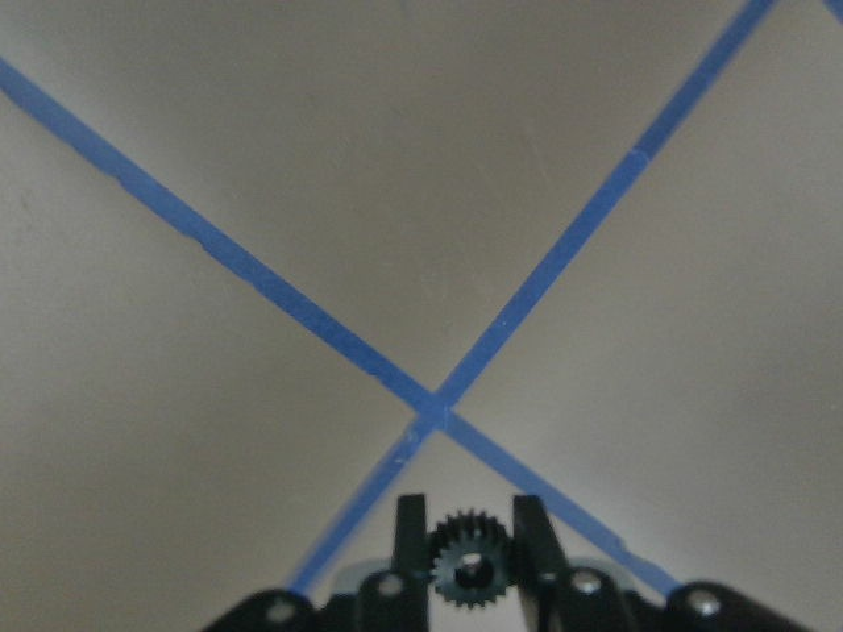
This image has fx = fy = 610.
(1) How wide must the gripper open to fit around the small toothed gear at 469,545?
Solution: ~0.017 metres
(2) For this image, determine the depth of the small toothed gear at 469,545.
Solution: ~0.134 metres
